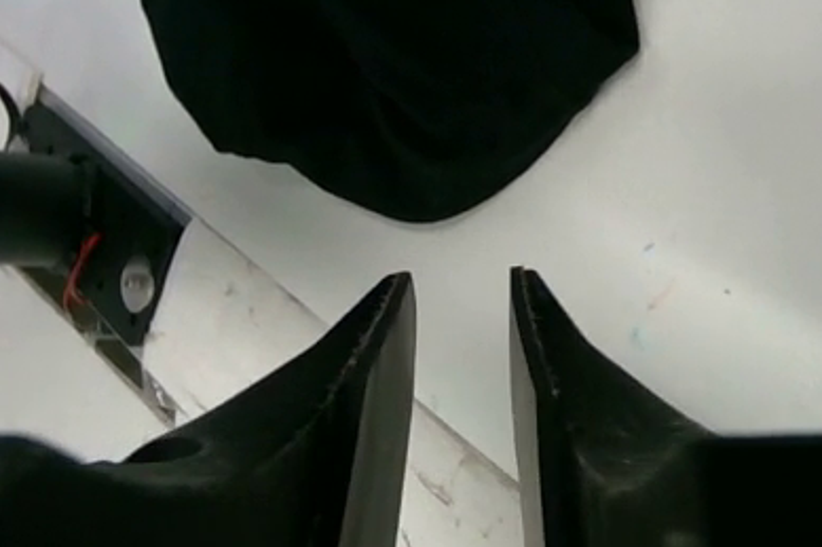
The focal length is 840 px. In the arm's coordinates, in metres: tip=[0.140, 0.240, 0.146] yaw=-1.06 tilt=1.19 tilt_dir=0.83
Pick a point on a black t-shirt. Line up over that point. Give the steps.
Black t-shirt: pixel (389, 7)
Where the gripper would land: (738, 313)
Offset right in the image ≈ -0.108 m
Offset up in the image ≈ 0.113 m
Image right, in the arm's axes = (cos(yaw), sin(yaw)) = (cos(-1.06), sin(-1.06)) = (0.489, -0.872)
Image up, in the arm's axes = (-sin(yaw), cos(yaw)) = (0.872, 0.489)
Move = offset right × image right + offset up × image up = -0.108 × (0.489, -0.872) + 0.113 × (0.872, 0.489) = (0.046, 0.149) m
New position = tip + move = (0.140, 0.240) + (0.046, 0.149) = (0.186, 0.389) m
Length of the move = √(0.046² + 0.149²) = 0.156 m
Lined up to begin with (within 0.02 m)? 0.156 ≥ 0.02, so no
